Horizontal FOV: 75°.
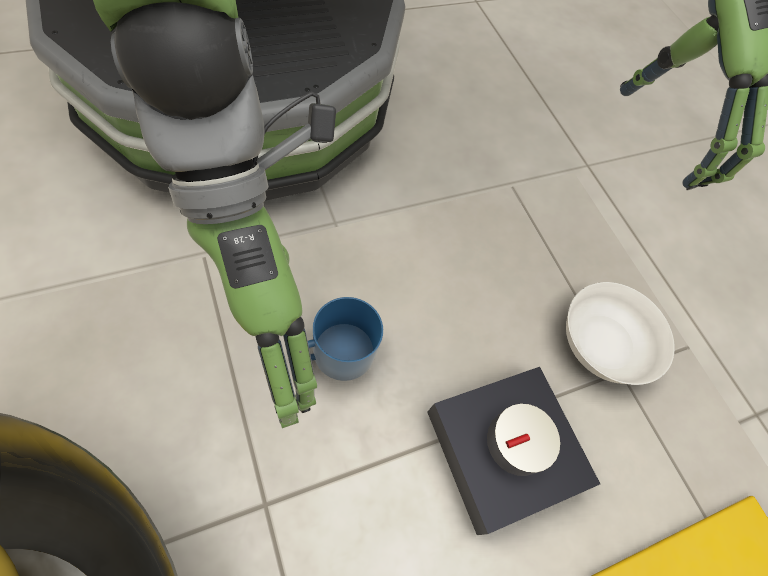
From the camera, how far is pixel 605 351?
843 millimetres

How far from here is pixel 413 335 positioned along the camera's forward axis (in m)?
0.817

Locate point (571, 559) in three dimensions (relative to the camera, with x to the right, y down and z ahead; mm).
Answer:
(260, 376, 691)

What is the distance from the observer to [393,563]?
660 mm

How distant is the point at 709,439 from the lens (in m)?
0.801

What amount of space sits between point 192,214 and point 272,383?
13.5 centimetres

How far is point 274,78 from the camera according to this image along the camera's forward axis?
76.9 centimetres

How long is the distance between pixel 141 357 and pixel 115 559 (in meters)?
0.270

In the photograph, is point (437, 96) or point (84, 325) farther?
point (437, 96)

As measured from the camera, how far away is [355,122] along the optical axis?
86.8 cm

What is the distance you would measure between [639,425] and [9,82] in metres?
1.363

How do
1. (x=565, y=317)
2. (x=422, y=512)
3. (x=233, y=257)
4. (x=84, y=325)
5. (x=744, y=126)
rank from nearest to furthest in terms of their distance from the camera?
(x=233, y=257)
(x=744, y=126)
(x=422, y=512)
(x=84, y=325)
(x=565, y=317)

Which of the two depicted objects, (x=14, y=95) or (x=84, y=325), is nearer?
(x=84, y=325)

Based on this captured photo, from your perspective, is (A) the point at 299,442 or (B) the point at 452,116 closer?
(A) the point at 299,442

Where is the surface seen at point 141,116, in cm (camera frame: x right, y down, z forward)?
(-15.3, -10.8, 31.5)

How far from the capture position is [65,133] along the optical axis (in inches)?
38.85

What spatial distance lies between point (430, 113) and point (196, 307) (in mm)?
692

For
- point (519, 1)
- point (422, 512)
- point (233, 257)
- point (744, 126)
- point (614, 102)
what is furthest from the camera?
point (519, 1)

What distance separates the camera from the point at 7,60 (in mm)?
1055

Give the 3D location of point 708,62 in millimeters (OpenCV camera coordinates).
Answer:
(903, -627, 1388)

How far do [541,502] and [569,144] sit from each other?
32.36 inches

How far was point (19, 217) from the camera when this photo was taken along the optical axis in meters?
0.889

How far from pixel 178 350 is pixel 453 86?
87.5cm
